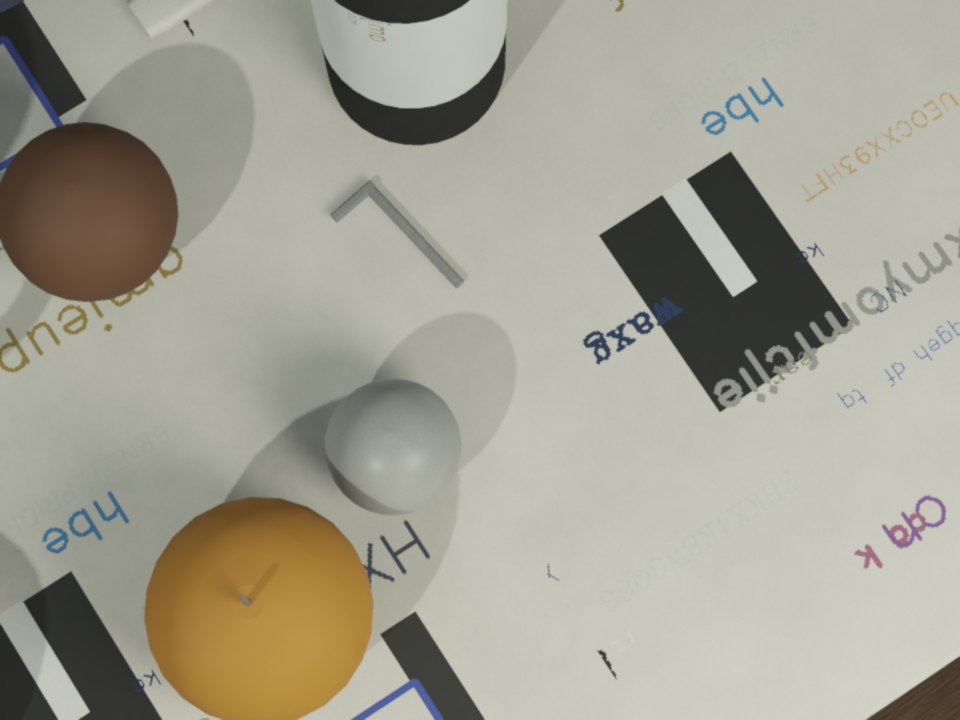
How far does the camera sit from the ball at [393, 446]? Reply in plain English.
The depth is 642 mm.
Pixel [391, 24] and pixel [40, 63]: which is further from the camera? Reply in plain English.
Pixel [40, 63], it's more distant.
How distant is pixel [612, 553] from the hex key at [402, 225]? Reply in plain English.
~127 mm
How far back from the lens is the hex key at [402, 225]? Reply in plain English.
I'd estimate 696 mm.
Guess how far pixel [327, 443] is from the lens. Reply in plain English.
Roughly 656 mm from the viewpoint.
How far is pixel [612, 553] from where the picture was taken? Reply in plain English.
Around 678 mm.
